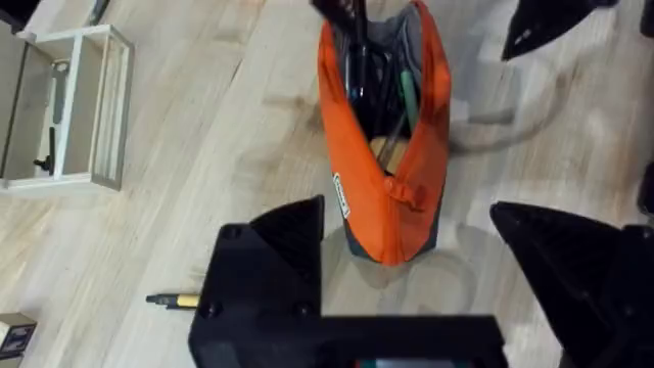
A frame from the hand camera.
The yellowish pen near (176, 301) vs the bag near (383, 194): how much deeper into the scene is the first?
[a] 14 inches
[b] 4 inches
[c] 7 inches
[d] 2 inches
[b]

Give me the depth of pixel (154, 237).
[a] 15 inches
[b] 32 inches
[c] 7 inches
[d] 4 inches
[a]

Say the depth of pixel (41, 39).
[a] 6 inches
[b] 17 inches
[c] 10 inches
[b]

distance camera pixel (539, 102)
[a] 38 inches
[b] 9 inches
[c] 14 inches
[d] 23 inches
[c]

Order pixel (102, 30) and pixel (501, 240) by distance to the camera: which is closest?
[a] pixel (501, 240)
[b] pixel (102, 30)
[a]

how far between the yellowish pen near (176, 301) and the bag near (383, 194)
[a] 6 inches
[b] 9 inches
[c] 13 inches
[b]

From where this photo was taken, how far away is pixel (26, 182)?
[a] 5 inches
[b] 9 inches
[c] 15 inches
[d] 25 inches
[c]

